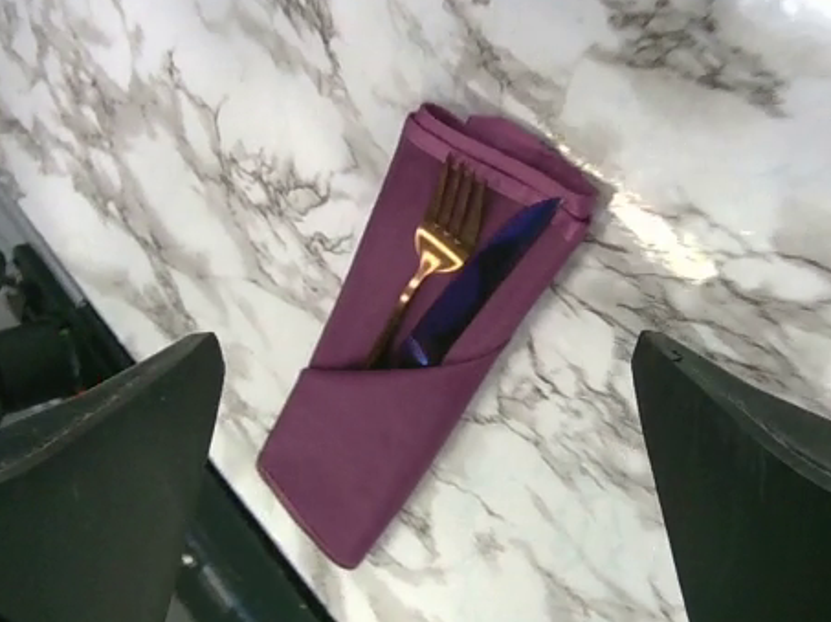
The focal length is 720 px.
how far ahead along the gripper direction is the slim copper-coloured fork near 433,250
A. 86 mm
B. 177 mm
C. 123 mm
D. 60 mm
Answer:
C.
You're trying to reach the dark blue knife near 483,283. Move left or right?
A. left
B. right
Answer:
B.
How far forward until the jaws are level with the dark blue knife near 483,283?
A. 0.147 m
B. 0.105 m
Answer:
B.
